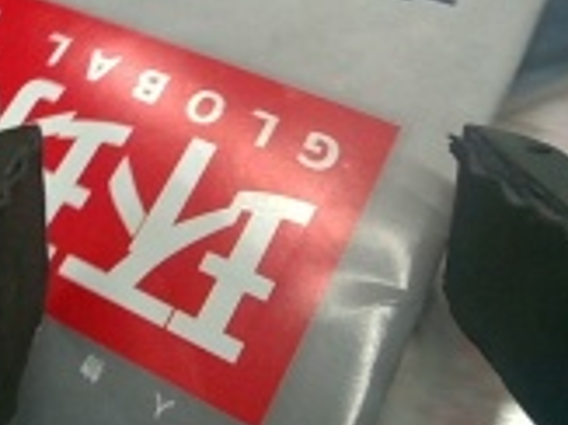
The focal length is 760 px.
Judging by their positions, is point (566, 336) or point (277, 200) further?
point (277, 200)

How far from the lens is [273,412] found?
0.089m

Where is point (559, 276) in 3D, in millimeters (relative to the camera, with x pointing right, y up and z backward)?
(25, -6, -75)

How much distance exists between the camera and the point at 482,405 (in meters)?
0.114

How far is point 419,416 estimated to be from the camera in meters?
0.109

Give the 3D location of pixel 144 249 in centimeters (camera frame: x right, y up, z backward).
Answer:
(-1.8, -0.5, -9.6)

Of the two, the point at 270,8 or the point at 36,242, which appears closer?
the point at 36,242

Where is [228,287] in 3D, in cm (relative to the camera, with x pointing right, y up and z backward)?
(-0.7, -0.9, -9.4)

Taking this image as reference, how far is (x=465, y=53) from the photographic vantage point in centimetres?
10.7

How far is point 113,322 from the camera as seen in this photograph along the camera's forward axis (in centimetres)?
9.3

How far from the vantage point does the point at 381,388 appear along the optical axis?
92 millimetres

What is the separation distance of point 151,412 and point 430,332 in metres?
0.037

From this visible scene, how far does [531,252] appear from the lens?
0.079 meters

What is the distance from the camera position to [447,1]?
0.372 feet

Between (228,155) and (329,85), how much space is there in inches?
0.70

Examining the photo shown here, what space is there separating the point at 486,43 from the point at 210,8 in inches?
1.65

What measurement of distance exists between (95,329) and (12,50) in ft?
0.173

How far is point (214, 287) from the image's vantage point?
0.310ft

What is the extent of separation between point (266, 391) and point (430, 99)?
4.4cm

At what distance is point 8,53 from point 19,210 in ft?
0.162
